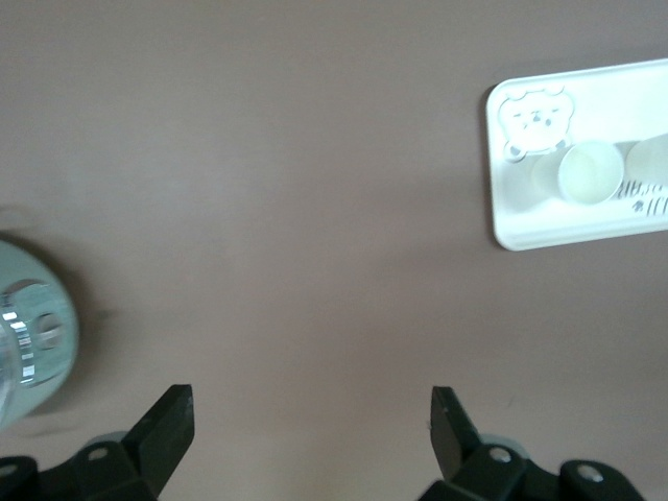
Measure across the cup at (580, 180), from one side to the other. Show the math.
True size ≈ 7.0 cm
Edges: (570, 147), (588, 204)
Apparent size = sqrt((588 - 570)^2 + (204 - 147)^2) = 60 px
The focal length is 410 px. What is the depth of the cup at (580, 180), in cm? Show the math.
Depth = focal length * true size / apparent size = 410 * 7.0 / 60 = 47.8 cm
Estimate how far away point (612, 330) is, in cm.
58.7
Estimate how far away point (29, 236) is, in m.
0.530
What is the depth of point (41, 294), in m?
0.472
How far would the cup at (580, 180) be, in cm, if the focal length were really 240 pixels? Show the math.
Depth = focal length * true size / apparent size = 240 * 7.0 / 60 = 28.0 cm
